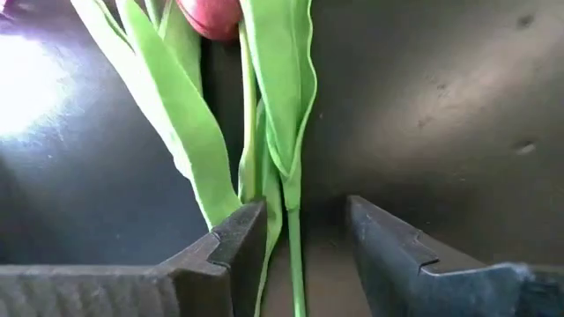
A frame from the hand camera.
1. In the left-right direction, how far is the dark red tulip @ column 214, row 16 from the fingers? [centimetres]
3.4cm left
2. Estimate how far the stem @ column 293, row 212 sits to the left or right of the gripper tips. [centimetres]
0.7cm left
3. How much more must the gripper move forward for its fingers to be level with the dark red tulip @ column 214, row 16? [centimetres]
about 1.3cm
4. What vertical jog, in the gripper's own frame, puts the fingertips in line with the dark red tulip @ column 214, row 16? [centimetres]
6.9cm up
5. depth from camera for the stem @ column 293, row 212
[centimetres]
about 11.1cm
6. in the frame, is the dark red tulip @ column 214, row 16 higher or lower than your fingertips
higher
